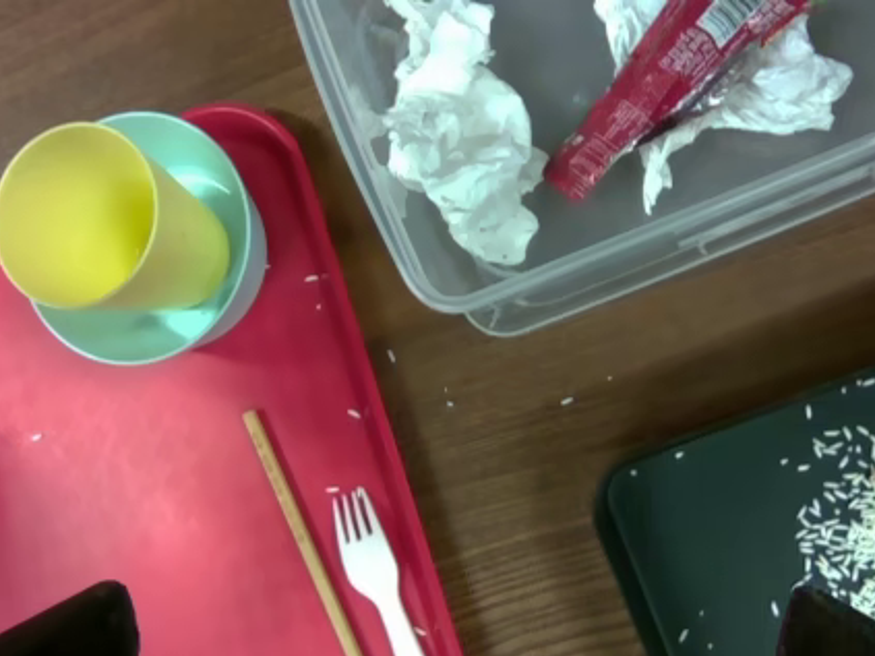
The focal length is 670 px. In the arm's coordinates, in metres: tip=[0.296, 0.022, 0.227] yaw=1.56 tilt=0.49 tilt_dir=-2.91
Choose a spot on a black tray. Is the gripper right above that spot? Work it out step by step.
Black tray: at (710, 580)
Spot straight below the gripper: (520, 466)
Error right in the picture ≈ 0.089 m
Error up in the picture ≈ -0.052 m
Picture right, in the arm's axes = (cos(yaw), sin(yaw)) = (cos(1.56), sin(1.56)) = (0.011, 1.000)
Picture up, in the arm's axes = (-sin(yaw), cos(yaw)) = (-1.000, 0.011)
Move = error right × picture right + error up × picture up = 0.089 × (0.011, 1.000) + (-0.052) × (-1.000, 0.011) = (0.053, 0.088) m
New position = tip + move = (0.296, 0.022) + (0.053, 0.088) = (0.349, 0.110) m
Distance to move = √(0.053² + 0.088²) = 0.103 m
Lined up (within 0.02 m)? 0.103 ≥ 0.02, so no
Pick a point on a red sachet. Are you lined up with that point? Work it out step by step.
Red sachet: at (660, 94)
Spot straight below the gripper: (520, 466)
Error right in the picture ≈ 0.063 m
Error up in the picture ≈ 0.165 m
Picture right, in the arm's axes = (cos(yaw), sin(yaw)) = (cos(1.56), sin(1.56)) = (0.011, 1.000)
Picture up, in the arm's axes = (-sin(yaw), cos(yaw)) = (-1.000, 0.011)
Move = error right × picture right + error up × picture up = 0.063 × (0.011, 1.000) + 0.165 × (-1.000, 0.011) = (-0.164, 0.065) m
New position = tip + move = (0.296, 0.022) + (-0.164, 0.065) = (0.132, 0.087) m
Distance to move = √((-0.164)² + 0.065²) = 0.176 m
Lined up (within 0.02 m)? 0.176 ≥ 0.02, so no
